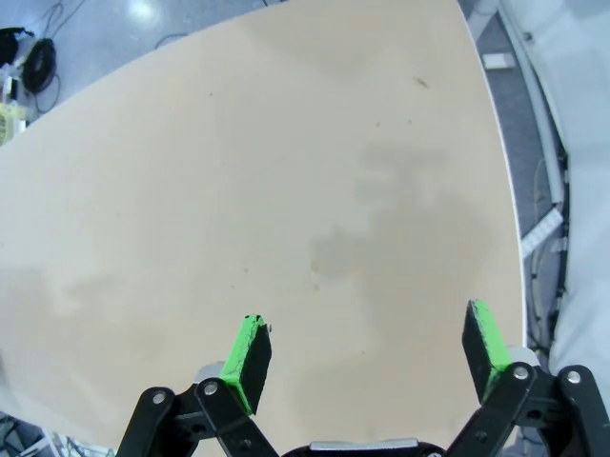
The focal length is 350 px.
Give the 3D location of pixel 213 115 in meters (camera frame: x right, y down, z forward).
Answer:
(-0.105, -0.149, 0.394)

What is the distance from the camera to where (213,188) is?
1.295ft

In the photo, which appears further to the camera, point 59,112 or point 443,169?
point 59,112

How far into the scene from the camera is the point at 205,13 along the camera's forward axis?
1.410 meters

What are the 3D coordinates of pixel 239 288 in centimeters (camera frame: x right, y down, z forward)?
(-6.9, 5.7, 39.0)

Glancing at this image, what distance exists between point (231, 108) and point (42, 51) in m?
2.362

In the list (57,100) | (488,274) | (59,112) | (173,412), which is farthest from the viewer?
(57,100)

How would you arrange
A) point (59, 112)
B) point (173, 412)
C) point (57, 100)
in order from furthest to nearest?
point (57, 100) > point (59, 112) > point (173, 412)

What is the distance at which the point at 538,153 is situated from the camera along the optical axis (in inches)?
46.05

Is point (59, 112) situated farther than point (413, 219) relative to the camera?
Yes

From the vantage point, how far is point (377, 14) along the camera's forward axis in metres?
0.347

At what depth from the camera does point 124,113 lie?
42.4cm

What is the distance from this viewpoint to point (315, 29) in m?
0.364

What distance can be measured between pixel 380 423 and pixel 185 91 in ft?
1.550

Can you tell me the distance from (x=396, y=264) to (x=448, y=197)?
9.0 centimetres

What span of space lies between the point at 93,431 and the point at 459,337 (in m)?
0.579

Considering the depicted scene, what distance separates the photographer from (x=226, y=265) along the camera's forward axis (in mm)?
393

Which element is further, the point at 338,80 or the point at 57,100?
the point at 57,100

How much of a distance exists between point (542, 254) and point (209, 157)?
1343 mm

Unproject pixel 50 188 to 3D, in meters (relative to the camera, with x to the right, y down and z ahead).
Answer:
(-0.403, -0.081, 0.459)

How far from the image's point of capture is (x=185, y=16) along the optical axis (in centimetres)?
143.5

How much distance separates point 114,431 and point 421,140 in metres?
0.600

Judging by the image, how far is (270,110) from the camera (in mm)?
379
